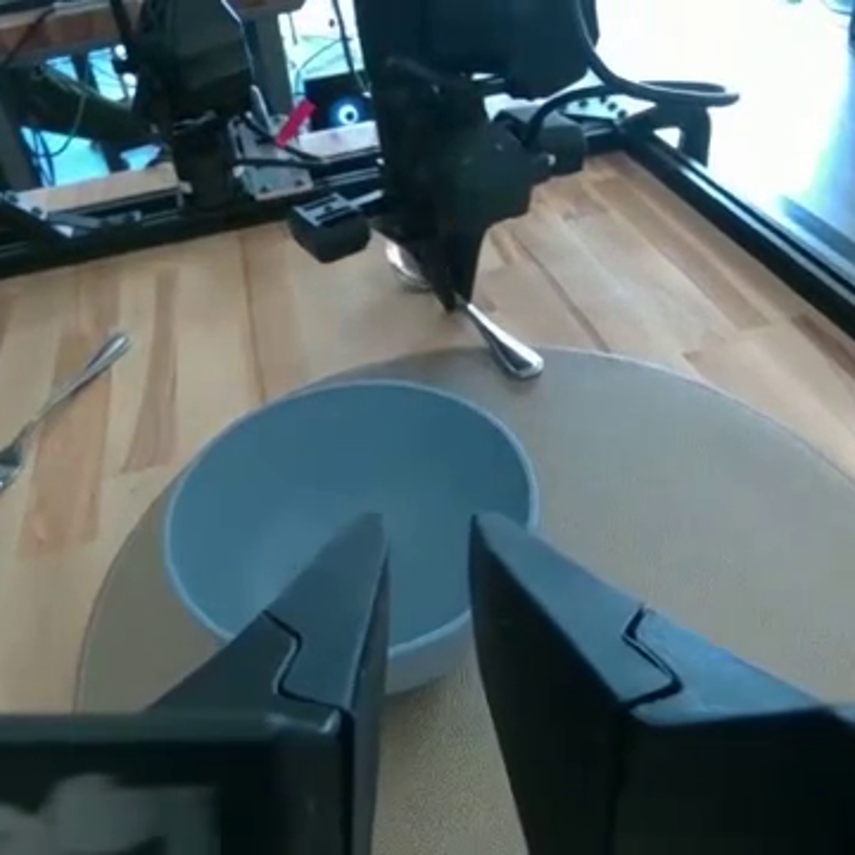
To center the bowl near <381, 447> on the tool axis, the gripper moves 6 mm to the left and 83 mm down.
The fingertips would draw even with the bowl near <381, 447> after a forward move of 239 mm.
